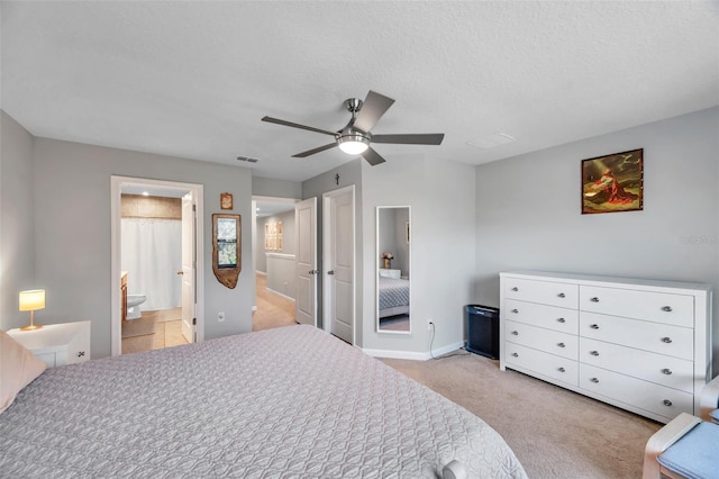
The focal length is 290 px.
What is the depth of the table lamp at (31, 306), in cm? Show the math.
Edge pixels: (32, 289), (32, 330)
Physical size ≈ 34.0 cm
Size in the image = 330 − 289 = 41 px
Distance from the camera = focal length × physical size ÷ size in the image = 290 × 34.0 ÷ 41 = 240.5 cm
